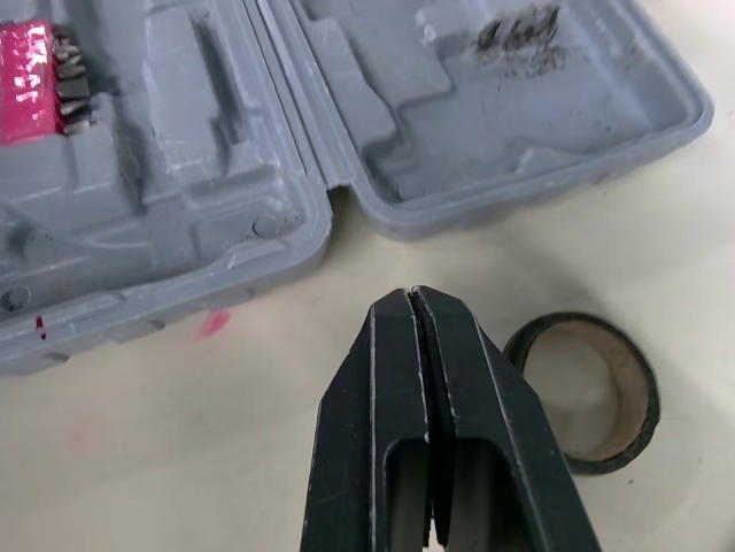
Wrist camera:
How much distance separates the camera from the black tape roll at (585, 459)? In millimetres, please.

117mm

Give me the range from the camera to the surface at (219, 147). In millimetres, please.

141mm

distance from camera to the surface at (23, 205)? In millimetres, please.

129mm

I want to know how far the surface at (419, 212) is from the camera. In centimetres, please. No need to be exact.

13cm

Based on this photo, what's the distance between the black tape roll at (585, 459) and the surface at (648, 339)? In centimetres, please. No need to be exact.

5cm

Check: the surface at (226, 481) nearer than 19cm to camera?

yes

